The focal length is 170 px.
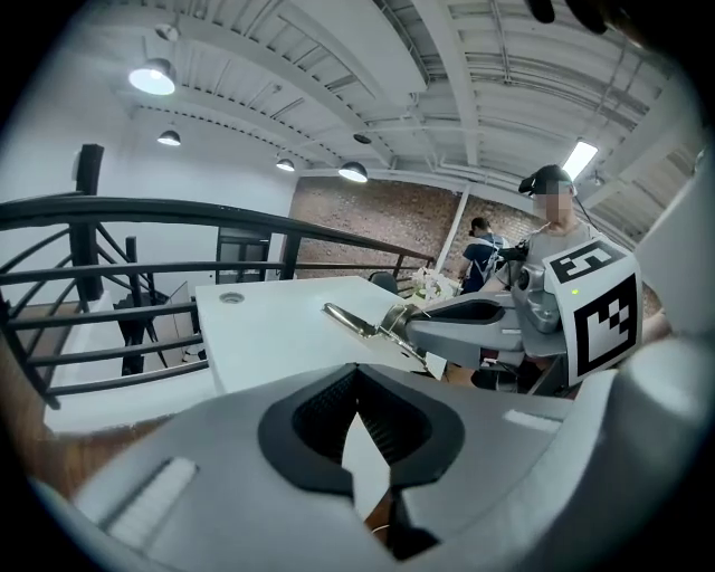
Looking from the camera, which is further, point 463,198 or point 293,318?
point 463,198

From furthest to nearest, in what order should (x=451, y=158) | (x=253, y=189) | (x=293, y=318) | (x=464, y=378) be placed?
1. (x=253, y=189)
2. (x=451, y=158)
3. (x=464, y=378)
4. (x=293, y=318)

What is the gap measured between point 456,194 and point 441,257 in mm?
1298

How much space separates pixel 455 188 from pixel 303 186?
4948 millimetres

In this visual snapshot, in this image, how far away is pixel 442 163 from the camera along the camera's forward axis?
2.382 m

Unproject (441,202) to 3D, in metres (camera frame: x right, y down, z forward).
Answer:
(1.679, -1.604, 2.993)

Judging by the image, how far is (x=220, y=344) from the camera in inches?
10.06

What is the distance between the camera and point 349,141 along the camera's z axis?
10.668 feet

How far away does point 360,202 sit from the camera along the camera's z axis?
4.129m

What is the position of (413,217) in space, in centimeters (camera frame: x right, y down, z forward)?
(119.0, -139.4, 335.7)

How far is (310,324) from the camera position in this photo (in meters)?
0.421

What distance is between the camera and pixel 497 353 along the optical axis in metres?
0.099

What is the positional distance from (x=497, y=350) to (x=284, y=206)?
264.36 inches

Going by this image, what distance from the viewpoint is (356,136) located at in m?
2.114

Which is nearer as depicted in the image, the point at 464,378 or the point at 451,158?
the point at 464,378

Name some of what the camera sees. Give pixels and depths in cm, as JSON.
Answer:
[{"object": "clip", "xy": [354, 321], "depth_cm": 18.0}]

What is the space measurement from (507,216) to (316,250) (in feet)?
16.041

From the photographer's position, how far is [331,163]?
169.59 inches
